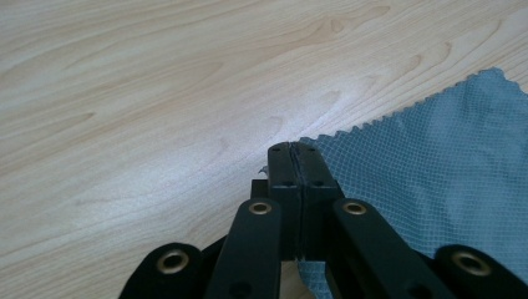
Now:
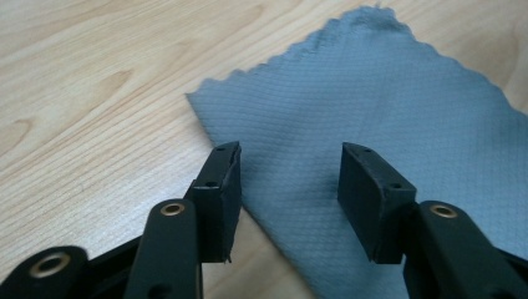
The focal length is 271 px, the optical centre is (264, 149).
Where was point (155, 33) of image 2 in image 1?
[349, 65]
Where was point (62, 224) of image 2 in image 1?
hidden
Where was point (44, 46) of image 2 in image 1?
[273, 64]
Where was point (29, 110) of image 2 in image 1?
[277, 110]
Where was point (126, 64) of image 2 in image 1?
[334, 86]
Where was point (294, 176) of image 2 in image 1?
[457, 180]
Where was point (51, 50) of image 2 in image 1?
[279, 67]
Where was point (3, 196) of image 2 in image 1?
hidden
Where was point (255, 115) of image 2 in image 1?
[431, 138]
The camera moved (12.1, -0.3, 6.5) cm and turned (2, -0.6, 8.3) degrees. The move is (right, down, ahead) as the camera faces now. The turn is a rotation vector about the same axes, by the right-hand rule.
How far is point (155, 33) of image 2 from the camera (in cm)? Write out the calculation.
In image 1: (349, 65)
Lens distortion: small
Corrected for the turn = (349, 65) rotated by (-2, 0.6, -8.3) degrees = (339, 64)
Parallax in x = 339 - 155 = 184 px
Pixels from centre = 339 - 264 = 75 px
Depth = (focal length * move right - pixels from centre * move ahead) / parallax = (271 * 12.1 - 75 * 6.5) / 184 = (3279.1 - 487.5) / 184 = 2791.6 / 184 = 15.2 cm
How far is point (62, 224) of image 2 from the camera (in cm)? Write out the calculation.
In image 1: hidden, so can't triangulate
Depth by eye ~ 10.7 cm
